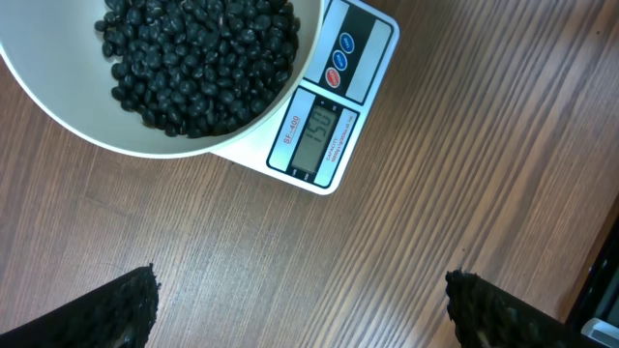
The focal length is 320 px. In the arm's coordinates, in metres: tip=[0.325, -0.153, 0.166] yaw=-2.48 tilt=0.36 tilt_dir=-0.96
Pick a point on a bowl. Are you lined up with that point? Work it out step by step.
Bowl: pixel (50, 39)
Where the gripper would land: (305, 195)
Offset right in the image ≈ -0.150 m
Offset up in the image ≈ 0.103 m
Image right, in the arm's axes = (cos(yaw), sin(yaw)) = (cos(-2.48), sin(-2.48)) = (-0.789, -0.614)
Image up, in the arm's axes = (-sin(yaw), cos(yaw)) = (0.614, -0.789)
Move = offset right × image right + offset up × image up = -0.150 × (-0.789, -0.614) + 0.103 × (0.614, -0.789) = (0.182, 0.011) m
Goal = tip + move = (0.325, -0.153) + (0.182, 0.011) = (0.507, -0.142) m
Length of the move = √(0.182² + 0.011²) = 0.182 m
Lined up (within 0.02 m)? 0.182 ≥ 0.02, so no
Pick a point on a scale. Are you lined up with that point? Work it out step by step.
Scale: pixel (300, 148)
Where the gripper would land: (305, 195)
Offset right in the image ≈ -0.004 m
Offset up in the image ≈ 0.040 m
Image right, in the arm's axes = (cos(yaw), sin(yaw)) = (cos(-2.48), sin(-2.48)) = (-0.789, -0.614)
Image up, in the arm's axes = (-sin(yaw), cos(yaw)) = (0.614, -0.789)
Move = offset right × image right + offset up × image up = -0.004 × (-0.789, -0.614) + 0.040 × (0.614, -0.789) = (0.028, -0.029) m
Goal = tip + move = (0.325, -0.153) + (0.028, -0.029) = (0.353, -0.182) m
Length of the move = √(0.028² + (-0.029)²) = 0.040 m
Lined up (within 0.02 m)? 0.040 ≥ 0.02, so no
